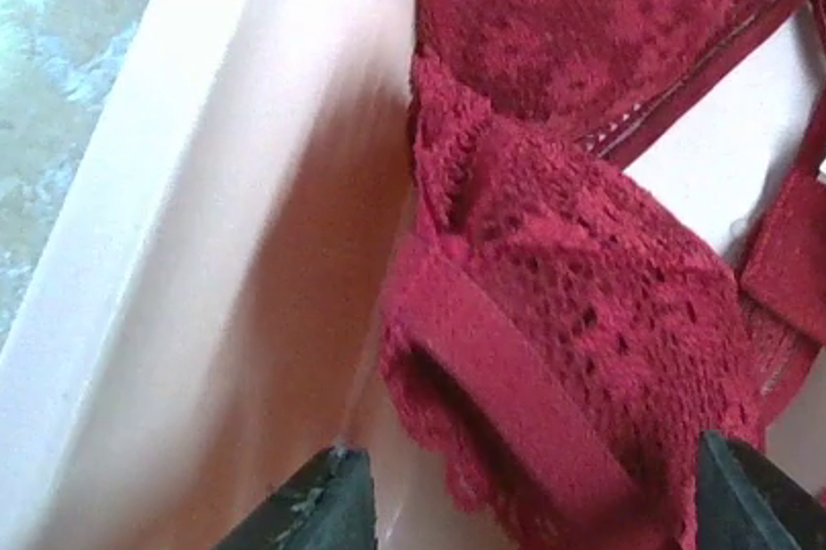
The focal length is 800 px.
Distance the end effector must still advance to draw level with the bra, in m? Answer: 0.039 m
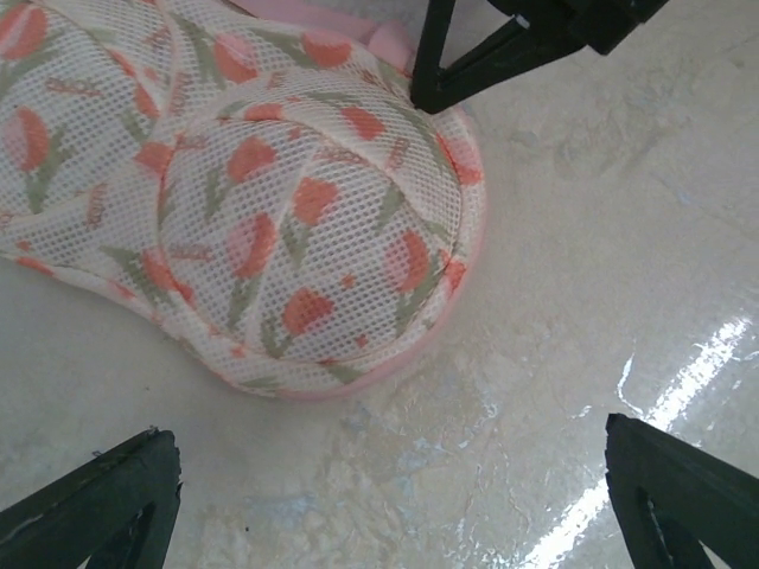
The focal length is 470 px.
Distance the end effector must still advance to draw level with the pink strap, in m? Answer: 0.211 m
